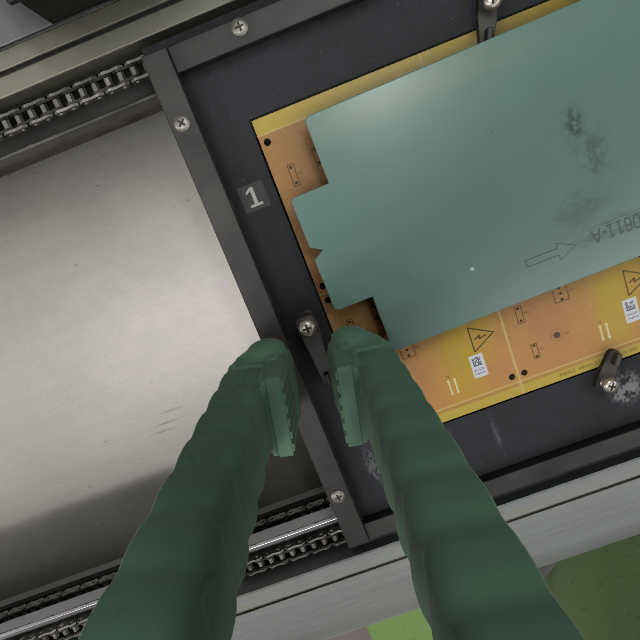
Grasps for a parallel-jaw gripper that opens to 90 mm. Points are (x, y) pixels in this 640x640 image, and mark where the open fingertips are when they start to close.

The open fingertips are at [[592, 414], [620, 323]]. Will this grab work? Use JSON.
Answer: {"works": true}

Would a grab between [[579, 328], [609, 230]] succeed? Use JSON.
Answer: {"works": false, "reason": "misses"}

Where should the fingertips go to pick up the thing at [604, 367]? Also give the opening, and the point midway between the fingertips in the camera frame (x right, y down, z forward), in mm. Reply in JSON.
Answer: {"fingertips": [[575, 368], [636, 371]], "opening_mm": 31, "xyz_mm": [142, 25, 263]}

